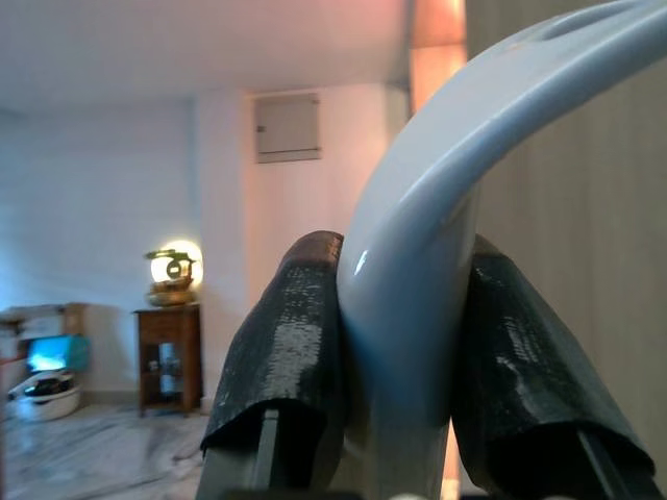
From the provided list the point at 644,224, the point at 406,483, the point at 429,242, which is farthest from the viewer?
the point at 644,224

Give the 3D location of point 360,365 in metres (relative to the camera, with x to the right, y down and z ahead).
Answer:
(0.004, 0.019, 0.066)

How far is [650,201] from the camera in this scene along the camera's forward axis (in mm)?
831

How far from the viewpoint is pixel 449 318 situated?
0.205 ft

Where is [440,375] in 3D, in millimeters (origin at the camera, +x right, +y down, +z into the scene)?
(17, 21, 66)

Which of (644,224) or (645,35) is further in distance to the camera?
(644,224)

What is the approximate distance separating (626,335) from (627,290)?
9.0 cm

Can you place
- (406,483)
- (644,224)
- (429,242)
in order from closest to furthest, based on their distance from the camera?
(429,242) < (406,483) < (644,224)

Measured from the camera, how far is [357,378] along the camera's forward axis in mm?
67

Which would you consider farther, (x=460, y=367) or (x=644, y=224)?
(x=644, y=224)

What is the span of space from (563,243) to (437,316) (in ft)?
2.987

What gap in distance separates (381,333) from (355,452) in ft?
0.089

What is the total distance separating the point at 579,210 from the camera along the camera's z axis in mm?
852

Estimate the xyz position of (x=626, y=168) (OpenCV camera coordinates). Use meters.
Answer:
(0.586, -0.151, 0.841)

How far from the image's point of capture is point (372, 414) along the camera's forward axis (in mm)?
69

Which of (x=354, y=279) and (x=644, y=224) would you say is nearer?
(x=354, y=279)

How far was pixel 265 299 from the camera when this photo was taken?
0.069 meters

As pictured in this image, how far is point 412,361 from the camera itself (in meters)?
0.064

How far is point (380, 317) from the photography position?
6.1 centimetres

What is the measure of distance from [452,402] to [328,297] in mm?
26

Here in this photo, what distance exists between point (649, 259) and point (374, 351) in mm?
981

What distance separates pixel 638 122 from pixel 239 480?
103.0cm

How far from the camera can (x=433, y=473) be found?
80 millimetres
